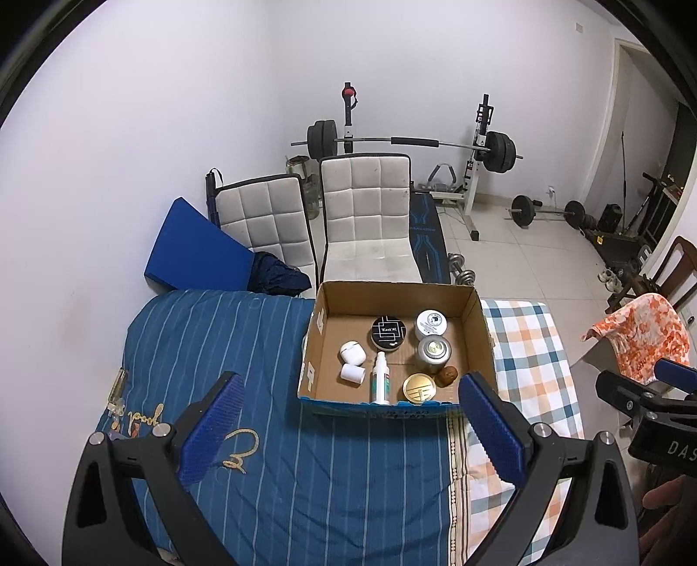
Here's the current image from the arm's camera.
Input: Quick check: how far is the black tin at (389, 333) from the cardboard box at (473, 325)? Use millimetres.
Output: They're about 182 millimetres apart.
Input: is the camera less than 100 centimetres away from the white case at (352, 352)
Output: Yes.
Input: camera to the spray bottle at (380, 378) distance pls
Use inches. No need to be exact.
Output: Looks like 19 inches.
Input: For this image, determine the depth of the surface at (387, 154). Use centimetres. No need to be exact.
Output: Around 102 centimetres.
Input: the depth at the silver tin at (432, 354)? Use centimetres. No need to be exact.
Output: About 49 centimetres from the camera.
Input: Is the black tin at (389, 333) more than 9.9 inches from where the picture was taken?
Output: Yes.
